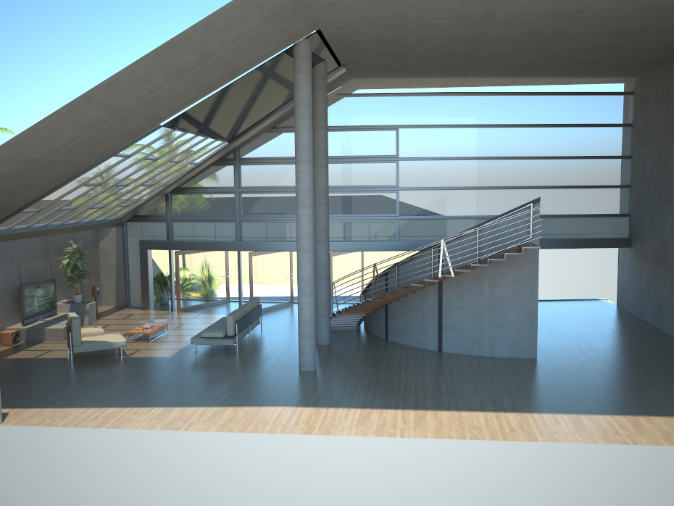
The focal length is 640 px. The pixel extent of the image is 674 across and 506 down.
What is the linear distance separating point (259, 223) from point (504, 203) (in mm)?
7595

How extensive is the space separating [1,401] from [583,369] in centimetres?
1156

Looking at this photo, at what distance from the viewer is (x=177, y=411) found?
447 inches

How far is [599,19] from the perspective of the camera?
12501 mm

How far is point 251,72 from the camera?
1330 cm

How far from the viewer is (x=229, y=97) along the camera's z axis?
14.2 m

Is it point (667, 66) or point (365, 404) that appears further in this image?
point (667, 66)

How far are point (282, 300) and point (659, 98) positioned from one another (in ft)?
41.6

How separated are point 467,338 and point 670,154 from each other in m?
7.46

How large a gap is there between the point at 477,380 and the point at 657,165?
29.4 ft

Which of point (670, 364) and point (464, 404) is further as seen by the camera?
point (670, 364)

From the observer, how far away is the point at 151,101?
1202 centimetres

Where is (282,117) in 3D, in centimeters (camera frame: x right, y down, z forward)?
(-163, -404, 1923)

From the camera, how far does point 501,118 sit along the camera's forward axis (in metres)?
19.4

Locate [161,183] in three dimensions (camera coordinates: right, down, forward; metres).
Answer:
(-5.16, -2.04, 19.07)

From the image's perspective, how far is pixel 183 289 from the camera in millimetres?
20704

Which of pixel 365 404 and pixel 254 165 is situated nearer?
pixel 365 404

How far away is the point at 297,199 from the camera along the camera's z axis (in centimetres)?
1346

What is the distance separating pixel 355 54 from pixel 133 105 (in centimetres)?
605

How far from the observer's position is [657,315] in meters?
17.4

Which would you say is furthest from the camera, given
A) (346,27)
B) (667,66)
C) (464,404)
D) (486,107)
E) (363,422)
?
(486,107)

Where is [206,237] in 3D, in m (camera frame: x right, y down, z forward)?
(-4.17, -0.50, 20.58)

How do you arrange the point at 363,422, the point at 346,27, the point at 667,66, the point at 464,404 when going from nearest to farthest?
the point at 363,422, the point at 464,404, the point at 346,27, the point at 667,66
